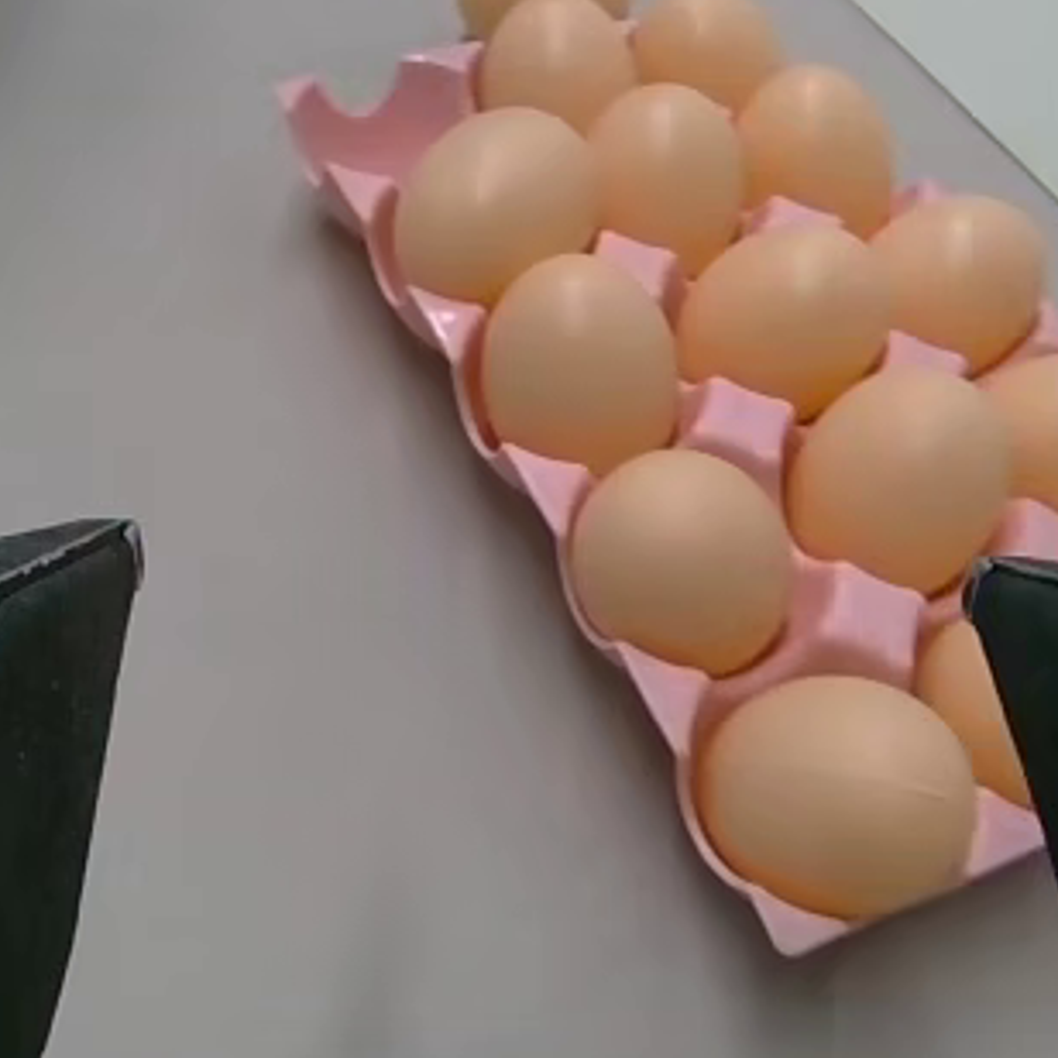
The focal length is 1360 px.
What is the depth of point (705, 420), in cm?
25.9
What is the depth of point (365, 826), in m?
0.233
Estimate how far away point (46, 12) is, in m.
0.373
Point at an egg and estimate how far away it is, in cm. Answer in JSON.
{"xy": [678, 551], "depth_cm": 22.8}
